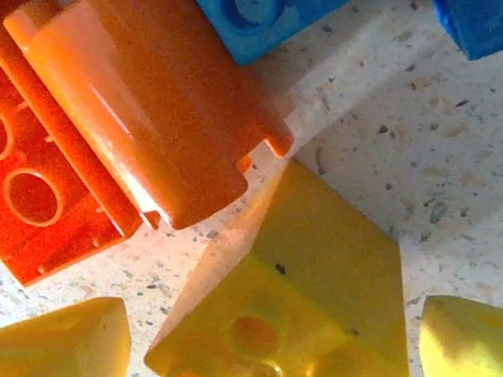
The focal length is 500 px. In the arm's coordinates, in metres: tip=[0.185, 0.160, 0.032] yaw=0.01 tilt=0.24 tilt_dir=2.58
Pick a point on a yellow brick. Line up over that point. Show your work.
Yellow brick: at (283, 330)
Where the gripper would land: (273, 321)
Error right in the picture ~ 0.004 m
Error up in the picture ~ 0.011 m
Picture right, in the arm's axes = (cos(yaw), sin(yaw)) = (cos(0.01), sin(0.01)) = (1.000, 0.010)
Picture up, in the arm's axes = (-sin(yaw), cos(yaw)) = (-0.010, 1.000)
Move = error right * picture right + error up * picture up = 0.004 * (1.000, 0.010) + 0.011 * (-0.010, 1.000) = (0.004, 0.011) m
Goal = tip + move = (0.185, 0.160) + (0.004, 0.011) = (0.189, 0.171) m
Length of the move = sqrt(0.004**2 + 0.011**2) = 0.012 m
Lined up already (within 0.02 m)? 0.012 < 0.02, so yes
